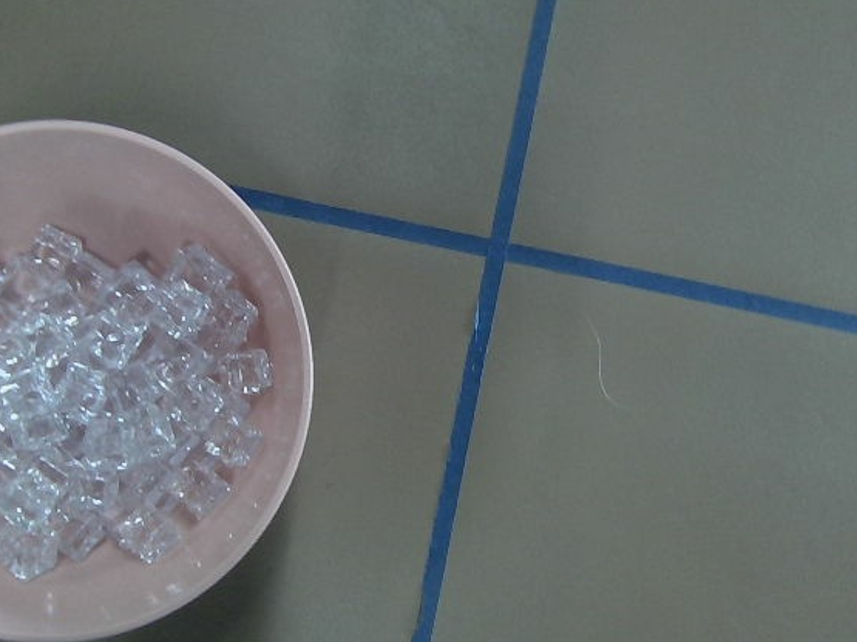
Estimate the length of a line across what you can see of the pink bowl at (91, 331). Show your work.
True span ~ 20.0 cm
Edge pixels: (91, 124), (91, 638)
Span in the image = 638 - 124 = 514 px
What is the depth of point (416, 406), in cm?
37.6
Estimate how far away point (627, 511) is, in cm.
37.7
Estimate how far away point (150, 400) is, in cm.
32.5
